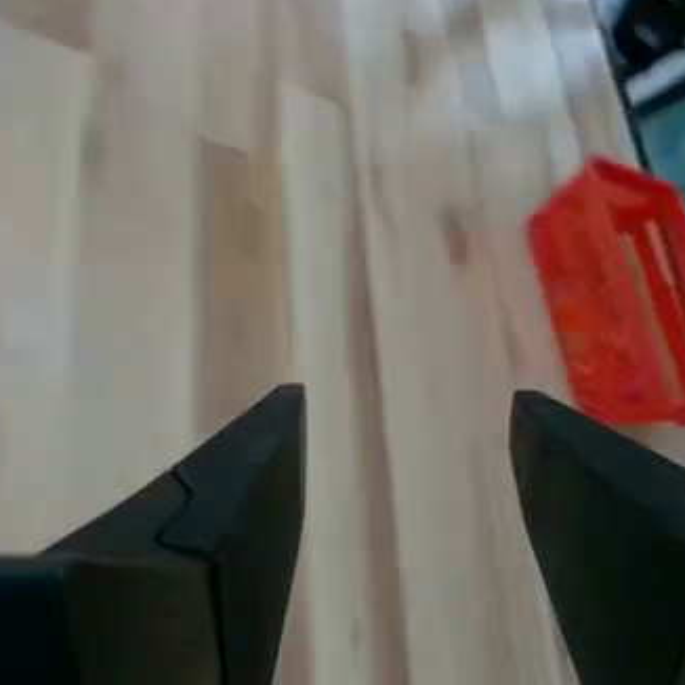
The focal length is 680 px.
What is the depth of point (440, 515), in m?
0.29
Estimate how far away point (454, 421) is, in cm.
31.6
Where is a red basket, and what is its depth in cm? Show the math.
Location: (654, 362)
Endpoints: (583, 168), (674, 421)
Apparent size = sqrt((674 - 583)^2 + (421 - 168)^2) = 269 px
Real size ≈ 14.1 cm
Depth = focal length * real size / apparent size = 680 * 14.1 / 269 = 35.6 cm
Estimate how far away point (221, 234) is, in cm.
26.8
